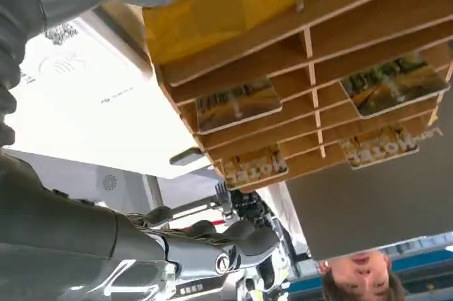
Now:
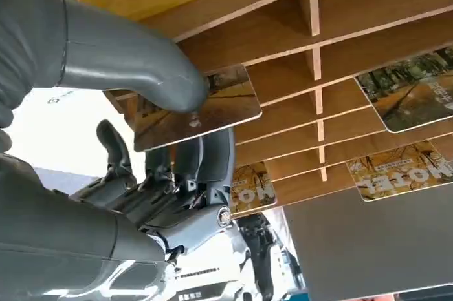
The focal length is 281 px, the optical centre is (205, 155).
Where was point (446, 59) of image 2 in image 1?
[399, 66]
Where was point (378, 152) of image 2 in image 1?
[362, 132]
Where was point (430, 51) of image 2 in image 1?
[389, 61]
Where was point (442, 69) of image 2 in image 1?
[396, 73]
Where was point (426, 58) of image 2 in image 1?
[386, 66]
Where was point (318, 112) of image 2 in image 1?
[315, 106]
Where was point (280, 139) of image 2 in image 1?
[288, 127]
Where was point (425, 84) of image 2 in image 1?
[385, 84]
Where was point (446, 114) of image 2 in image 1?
[396, 103]
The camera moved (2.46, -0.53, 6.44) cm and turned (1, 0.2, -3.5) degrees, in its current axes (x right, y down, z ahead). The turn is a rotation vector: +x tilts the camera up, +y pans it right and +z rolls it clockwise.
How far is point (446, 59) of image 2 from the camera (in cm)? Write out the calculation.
Match in image 1: (399, 66)
Lens distortion: small
Without the rotation = (399, 66) rotated by (-1, -0.2, 3.5) degrees = (401, 83)
Disparity in x = 401 - 446 = -45 px
Pixels from centre = 401 - 205 = 196 px
Depth = (focal length * move right - pixels from centre * move ahead) / disparity = (281 * 2.46 - 196 * 6.44) / (-45) = (691.26 - 1262.24) / (-45) = -570.98 / (-45) = 12.7 cm
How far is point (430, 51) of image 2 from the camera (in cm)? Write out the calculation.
Match in image 1: (389, 61)
Lens distortion: small
Without the rotation = (389, 61) rotated by (-1, -0.2, 3.5) degrees = (392, 78)
Disparity in x = 392 - 430 = -38 px
Pixels from centre = 392 - 205 = 187 px
Depth = (focal length * move right - pixels from centre * move ahead) / disparity = (281 * 2.46 - 187 * 6.44) / (-38) = (691.26 - 1204.28) / (-38) = -513.02 / (-38) = 13.5 cm
